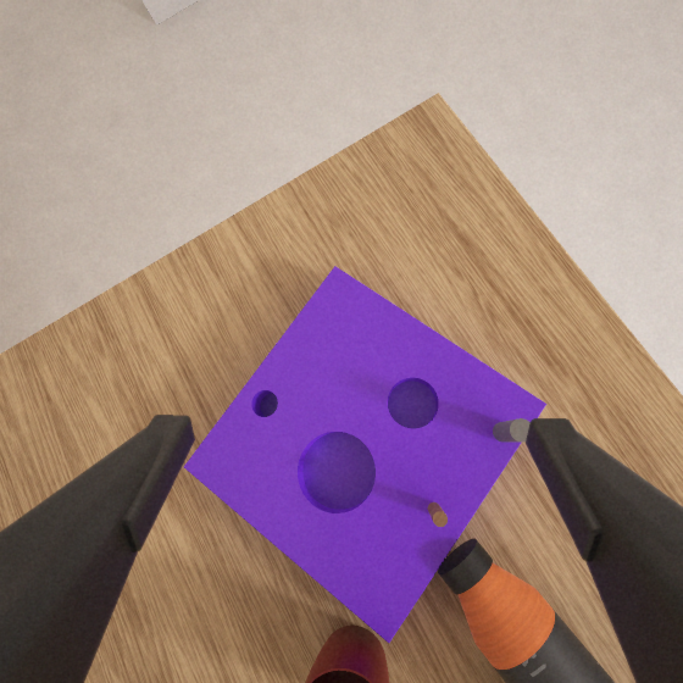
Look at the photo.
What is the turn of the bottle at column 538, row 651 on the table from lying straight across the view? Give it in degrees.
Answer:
~51 degrees
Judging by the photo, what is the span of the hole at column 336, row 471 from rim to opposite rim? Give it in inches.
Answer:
~1.9 inches
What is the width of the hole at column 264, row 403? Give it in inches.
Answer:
~0.7 inches
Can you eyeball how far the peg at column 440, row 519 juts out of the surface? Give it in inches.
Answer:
~1.4 inches
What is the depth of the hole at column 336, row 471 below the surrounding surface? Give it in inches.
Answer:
~0.7 inches
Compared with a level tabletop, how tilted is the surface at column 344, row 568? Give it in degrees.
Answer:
~0 degrees
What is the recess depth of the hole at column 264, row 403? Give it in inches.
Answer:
~0.8 inches
